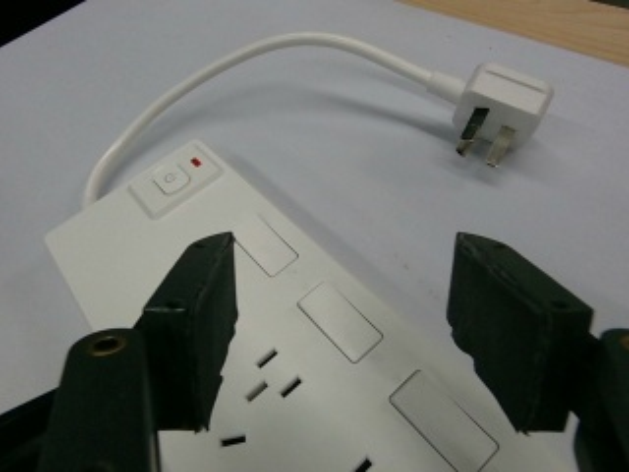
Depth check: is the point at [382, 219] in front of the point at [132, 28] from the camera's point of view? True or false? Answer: True
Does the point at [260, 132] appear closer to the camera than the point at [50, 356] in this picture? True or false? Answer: False
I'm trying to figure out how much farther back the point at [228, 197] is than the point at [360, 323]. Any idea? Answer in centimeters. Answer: My estimate is 4.1 centimetres.
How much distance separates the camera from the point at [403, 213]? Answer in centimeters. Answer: About 19.8 centimetres.
